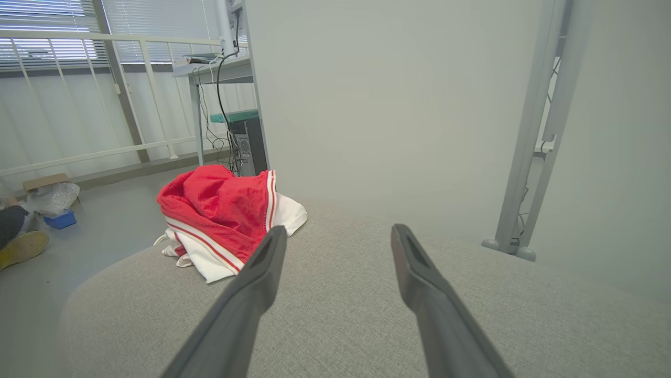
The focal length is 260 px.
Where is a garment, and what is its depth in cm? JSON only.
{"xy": [220, 215], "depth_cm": 37.0}
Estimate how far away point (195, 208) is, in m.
0.383
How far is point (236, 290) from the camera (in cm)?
7.3
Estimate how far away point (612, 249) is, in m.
0.480
